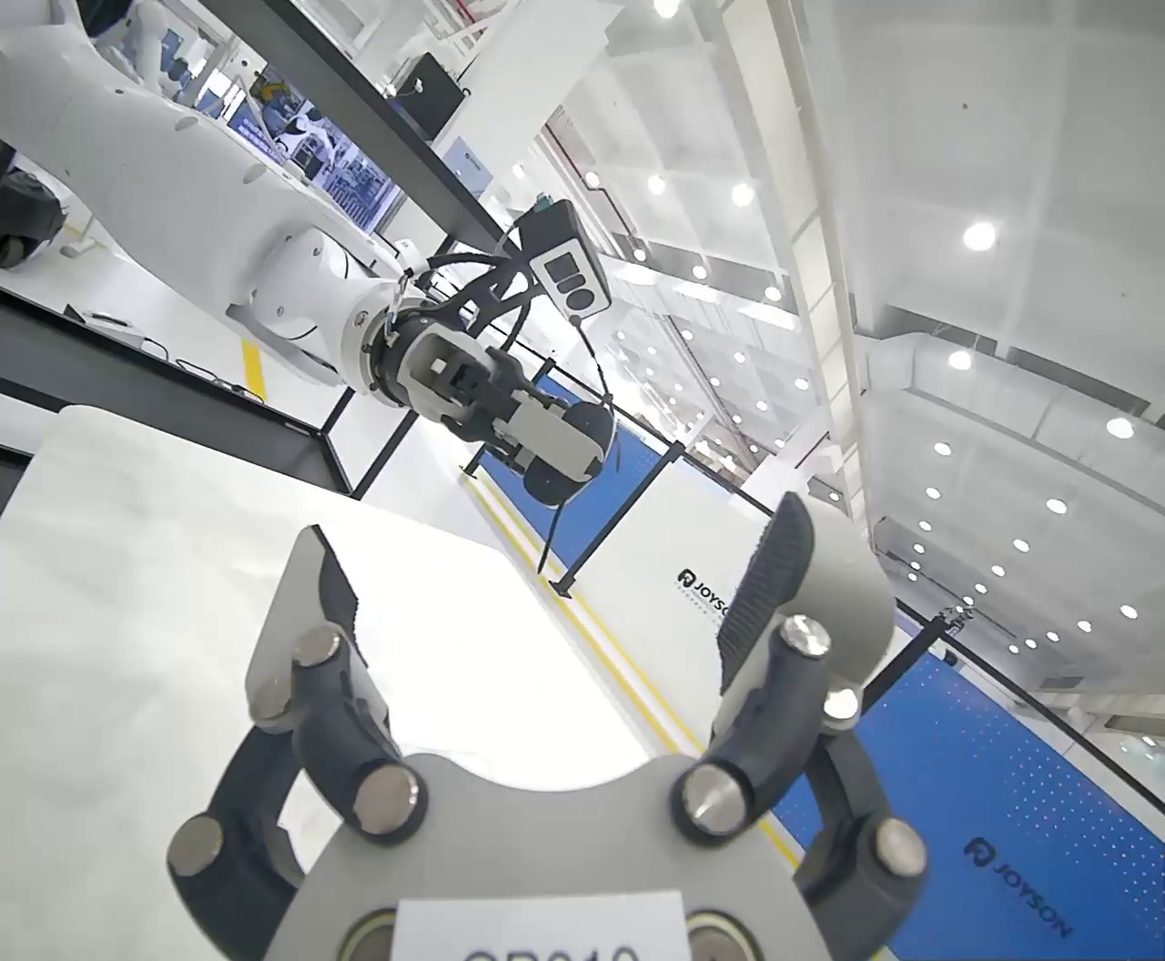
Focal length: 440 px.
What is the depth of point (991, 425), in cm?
351.1
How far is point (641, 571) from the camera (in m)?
2.096
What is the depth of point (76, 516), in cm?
28.6
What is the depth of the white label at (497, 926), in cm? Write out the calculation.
Physical size ≈ 3.2 cm
Opposite edges: (394, 926), (685, 926)
Size in pixels = 685 − 394 = 291 px
Distance from the camera = focal length × physical size ÷ size in pixels = 440 × 3.2 ÷ 291 = 4.8 cm
